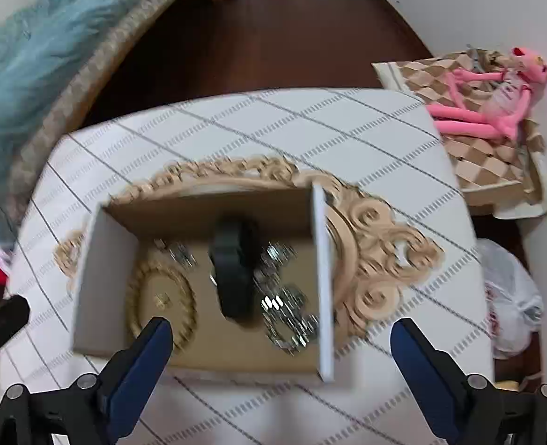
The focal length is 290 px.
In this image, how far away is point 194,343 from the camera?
8.54 inches

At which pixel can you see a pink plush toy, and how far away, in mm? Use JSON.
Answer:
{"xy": [489, 101], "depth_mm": 510}

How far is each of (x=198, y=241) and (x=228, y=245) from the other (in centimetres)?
7.1

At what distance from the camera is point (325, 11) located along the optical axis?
1.38 meters

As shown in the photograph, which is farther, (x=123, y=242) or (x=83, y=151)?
(x=83, y=151)

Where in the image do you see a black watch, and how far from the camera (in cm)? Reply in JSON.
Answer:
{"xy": [234, 279], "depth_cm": 19.5}

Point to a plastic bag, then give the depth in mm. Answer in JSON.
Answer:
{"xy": [508, 297], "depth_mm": 426}

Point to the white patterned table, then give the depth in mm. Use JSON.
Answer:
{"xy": [283, 405], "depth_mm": 188}

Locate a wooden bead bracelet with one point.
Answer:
(138,293)

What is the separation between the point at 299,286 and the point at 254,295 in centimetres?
3.7

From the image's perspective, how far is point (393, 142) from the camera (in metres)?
0.28

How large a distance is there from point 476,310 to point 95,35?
944mm

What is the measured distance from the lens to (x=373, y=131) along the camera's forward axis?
29.5 cm

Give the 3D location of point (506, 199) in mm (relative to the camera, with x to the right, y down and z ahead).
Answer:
(508, -60, 479)

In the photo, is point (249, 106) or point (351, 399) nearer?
point (351, 399)

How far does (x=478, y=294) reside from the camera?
202mm

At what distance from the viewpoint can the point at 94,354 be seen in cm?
17.0

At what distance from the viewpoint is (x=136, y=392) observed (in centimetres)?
7.2

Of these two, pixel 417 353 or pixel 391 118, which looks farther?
pixel 391 118

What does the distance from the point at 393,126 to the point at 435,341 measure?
0.756 feet

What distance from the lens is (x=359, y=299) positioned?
219 mm

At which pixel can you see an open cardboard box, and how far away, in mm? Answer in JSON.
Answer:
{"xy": [107, 260], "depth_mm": 215}

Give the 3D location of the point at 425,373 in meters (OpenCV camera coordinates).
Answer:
(0.049, 0.048, 0.075)
